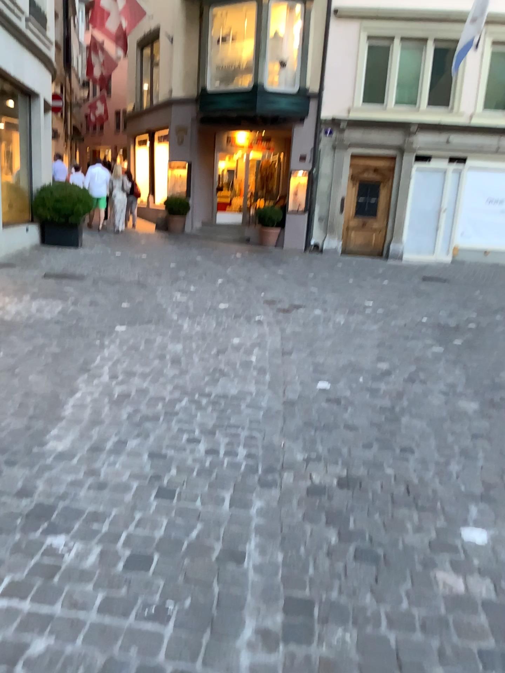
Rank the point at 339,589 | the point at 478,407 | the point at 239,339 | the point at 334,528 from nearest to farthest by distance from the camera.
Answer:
the point at 339,589 → the point at 334,528 → the point at 478,407 → the point at 239,339

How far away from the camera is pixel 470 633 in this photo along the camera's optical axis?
1.66m

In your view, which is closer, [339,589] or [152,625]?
[152,625]

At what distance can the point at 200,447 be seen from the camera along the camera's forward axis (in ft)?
8.94

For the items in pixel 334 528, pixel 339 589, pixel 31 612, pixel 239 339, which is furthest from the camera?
pixel 239 339

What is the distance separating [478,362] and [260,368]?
5.71 feet

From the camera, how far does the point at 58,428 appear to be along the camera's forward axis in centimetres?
278

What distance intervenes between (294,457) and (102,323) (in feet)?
8.63

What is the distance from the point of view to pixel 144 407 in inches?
124

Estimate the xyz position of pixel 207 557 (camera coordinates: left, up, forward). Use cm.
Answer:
(15, -78, 191)

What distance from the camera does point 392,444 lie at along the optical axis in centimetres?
289

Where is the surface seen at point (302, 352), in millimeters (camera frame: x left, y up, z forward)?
(-402, -183, 4398)

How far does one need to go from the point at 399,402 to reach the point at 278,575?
6.15 feet

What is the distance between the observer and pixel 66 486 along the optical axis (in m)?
2.28

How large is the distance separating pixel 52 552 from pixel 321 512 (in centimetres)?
102

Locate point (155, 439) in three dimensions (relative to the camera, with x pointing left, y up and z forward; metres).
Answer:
(0.48, -0.55, 2.77)

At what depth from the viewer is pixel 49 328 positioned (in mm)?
4465

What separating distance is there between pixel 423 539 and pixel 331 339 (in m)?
2.79

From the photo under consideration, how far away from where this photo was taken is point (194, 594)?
1.74 metres

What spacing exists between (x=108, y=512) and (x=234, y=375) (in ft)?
5.77

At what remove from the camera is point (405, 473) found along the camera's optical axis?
260 centimetres

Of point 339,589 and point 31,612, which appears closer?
point 31,612

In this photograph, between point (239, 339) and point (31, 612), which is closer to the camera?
point (31, 612)
